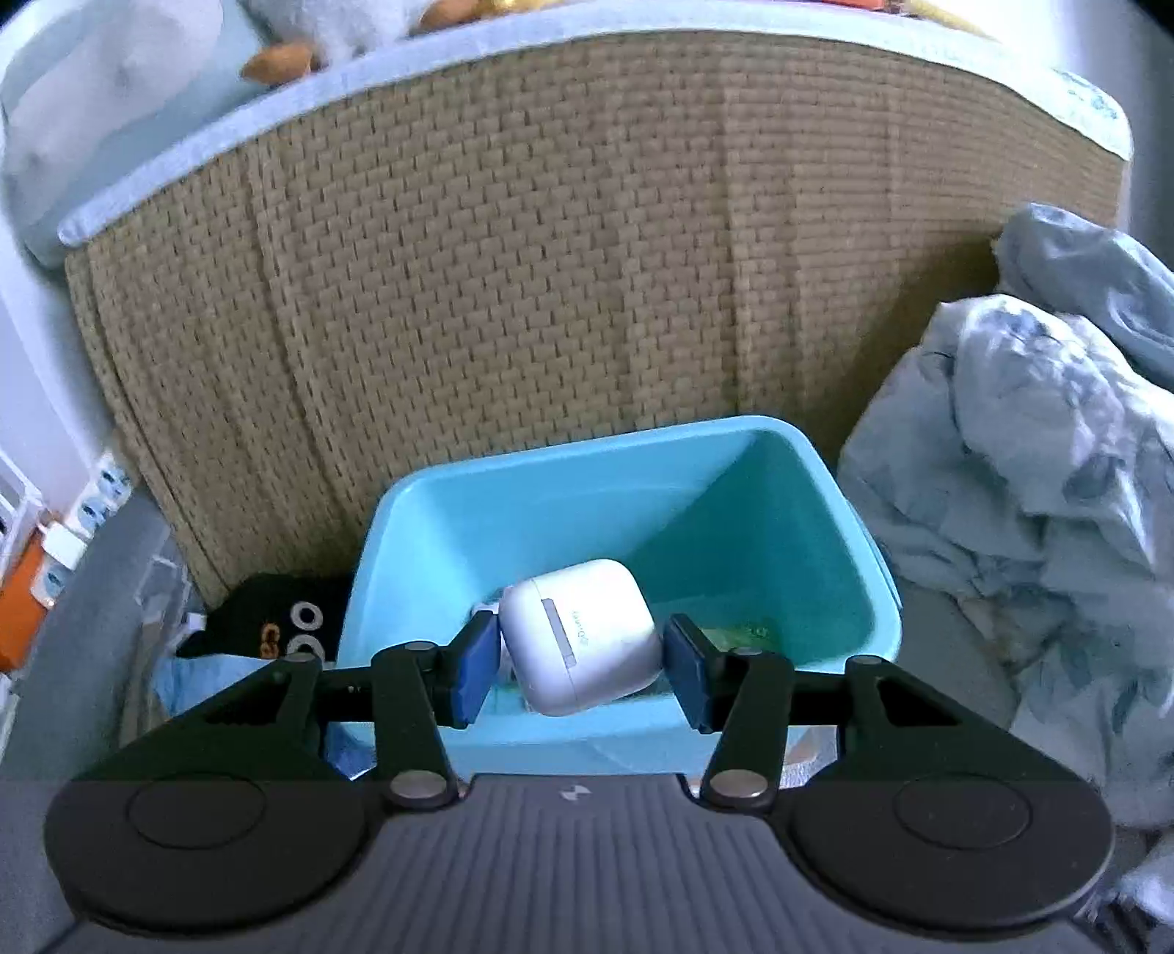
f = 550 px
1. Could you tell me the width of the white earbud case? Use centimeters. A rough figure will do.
4 cm
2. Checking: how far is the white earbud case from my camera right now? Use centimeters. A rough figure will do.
13 cm
